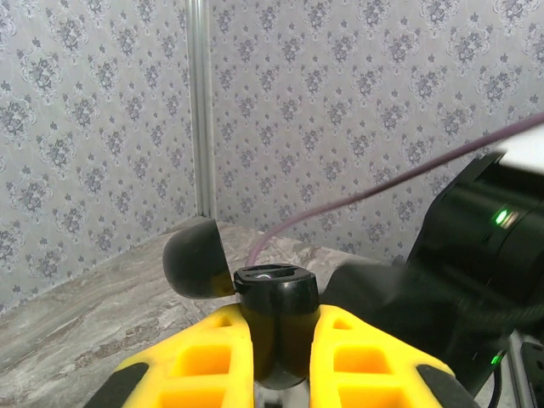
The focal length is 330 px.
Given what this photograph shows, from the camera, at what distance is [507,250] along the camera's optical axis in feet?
0.512

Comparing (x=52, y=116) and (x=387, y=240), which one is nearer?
(x=52, y=116)

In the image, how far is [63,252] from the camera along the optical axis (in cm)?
61.0

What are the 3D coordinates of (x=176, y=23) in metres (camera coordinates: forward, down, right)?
(0.770, -0.421, -0.219)

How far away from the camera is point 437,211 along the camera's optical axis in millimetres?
186

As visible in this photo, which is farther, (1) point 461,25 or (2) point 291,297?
(1) point 461,25

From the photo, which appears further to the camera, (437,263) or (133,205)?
(133,205)

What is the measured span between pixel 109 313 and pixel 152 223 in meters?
0.305

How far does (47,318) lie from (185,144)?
0.504 m

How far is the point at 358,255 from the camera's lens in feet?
2.588

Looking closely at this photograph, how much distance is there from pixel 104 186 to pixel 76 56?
0.241m

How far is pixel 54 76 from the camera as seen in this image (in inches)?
21.69

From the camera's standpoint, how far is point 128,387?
5.7 cm

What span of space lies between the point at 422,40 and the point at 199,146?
1.878 ft

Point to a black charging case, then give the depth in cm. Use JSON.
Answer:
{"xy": [276, 293], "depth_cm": 8.0}

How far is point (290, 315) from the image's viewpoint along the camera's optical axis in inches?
3.16

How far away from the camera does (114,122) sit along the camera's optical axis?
2.186ft

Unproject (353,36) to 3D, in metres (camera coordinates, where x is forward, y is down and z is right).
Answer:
(0.661, -0.333, 0.165)
